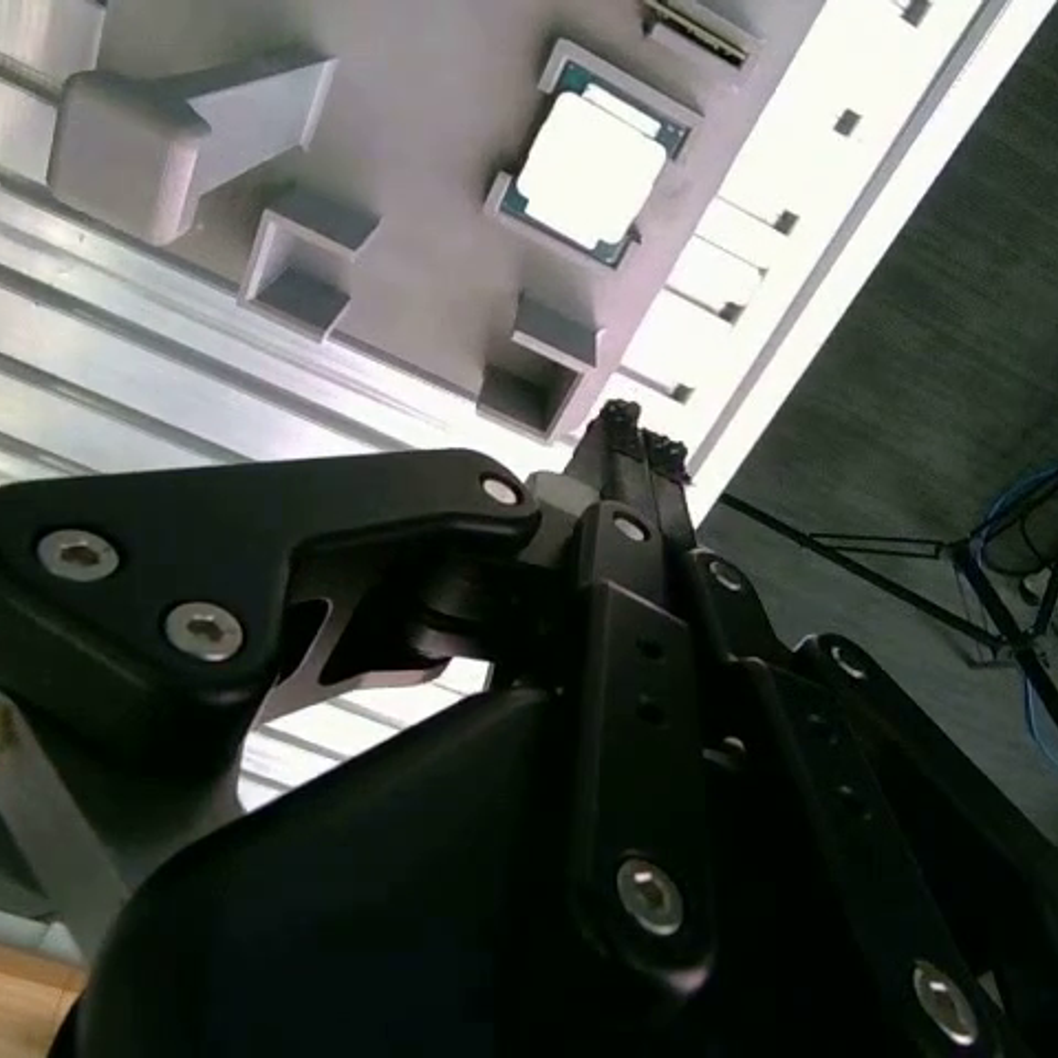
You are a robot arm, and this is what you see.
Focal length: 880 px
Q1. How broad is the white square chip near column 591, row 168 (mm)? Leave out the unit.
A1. 43

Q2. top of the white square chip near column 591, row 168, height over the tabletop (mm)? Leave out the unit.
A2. 17

